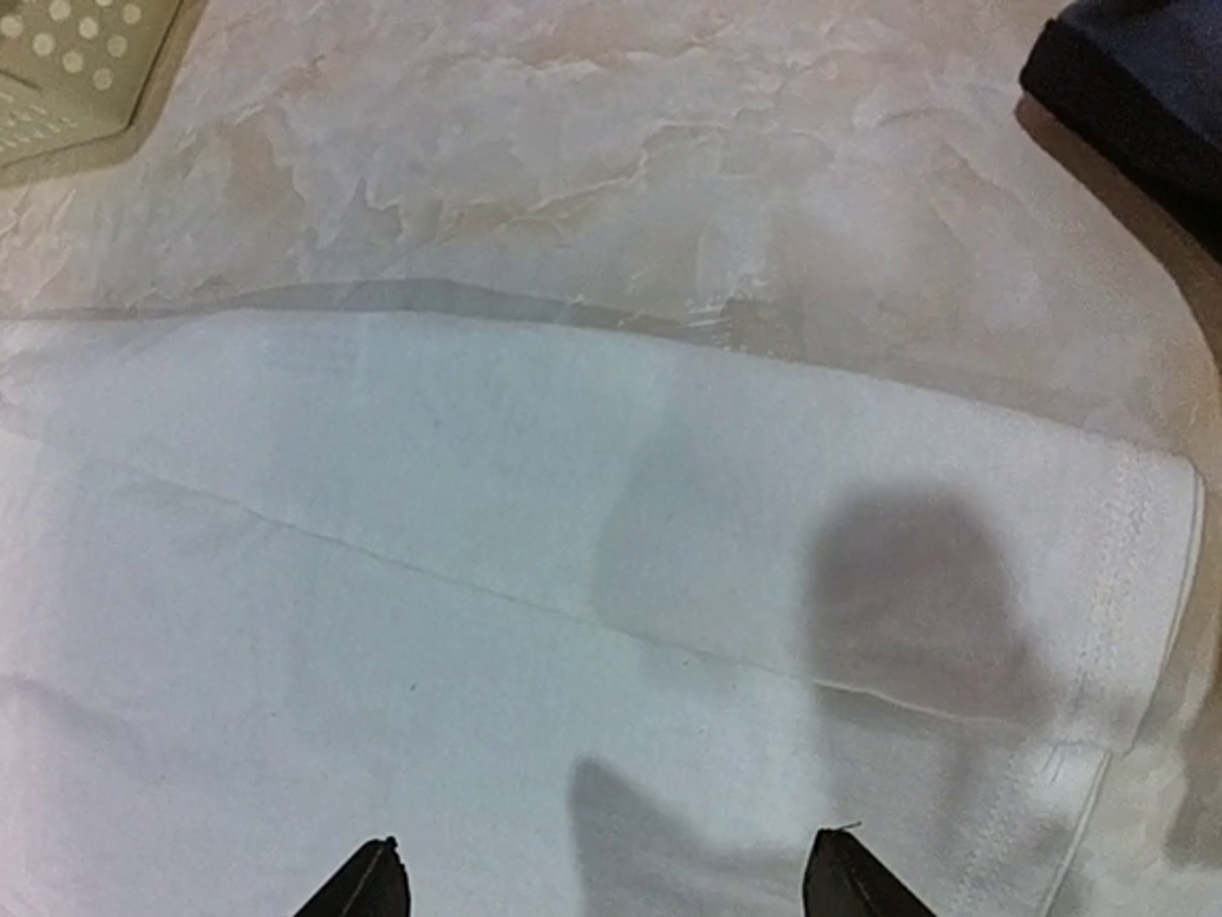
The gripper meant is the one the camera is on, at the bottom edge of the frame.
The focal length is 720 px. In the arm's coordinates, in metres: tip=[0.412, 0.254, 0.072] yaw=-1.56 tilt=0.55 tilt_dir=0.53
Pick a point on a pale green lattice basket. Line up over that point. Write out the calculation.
Pale green lattice basket: at (28, 100)
Where the gripper would land: (686, 755)
Offset right in the picture ≈ -0.210 m
Offset up in the picture ≈ 0.204 m
Picture right, in the arm's axes = (cos(yaw), sin(yaw)) = (cos(-1.56), sin(-1.56)) = (0.011, -1.000)
Picture up, in the arm's axes = (-sin(yaw), cos(yaw)) = (1.000, 0.011)
Move = offset right × picture right + offset up × picture up = -0.210 × (0.011, -1.000) + 0.204 × (1.000, 0.011) = (0.202, 0.212) m
Goal = tip + move = (0.412, 0.254) + (0.202, 0.212) = (0.614, 0.466) m
Distance to move = √(0.202² + 0.212²) = 0.293 m
Lined up before moving (within 0.02 m)? 0.293 ≥ 0.02, so no
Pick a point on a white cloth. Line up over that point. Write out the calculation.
White cloth: at (507, 598)
Where the gripper would land: (686, 755)
Offset right in the picture ≈ -0.041 m
Offset up in the picture ≈ 0.034 m
Picture right, in the arm's axes = (cos(yaw), sin(yaw)) = (cos(-1.56), sin(-1.56)) = (0.011, -1.000)
Picture up, in the arm's axes = (-sin(yaw), cos(yaw)) = (1.000, 0.011)
Move = offset right × picture right + offset up × picture up = -0.041 × (0.011, -1.000) + 0.034 × (1.000, 0.011) = (0.034, 0.041) m
Goal = tip + move = (0.412, 0.254) + (0.034, 0.041) = (0.446, 0.295) m
Distance to move = √(0.034² + 0.041²) = 0.053 m
Lined up before moving (within 0.02 m)? 0.053 ≥ 0.02, so no
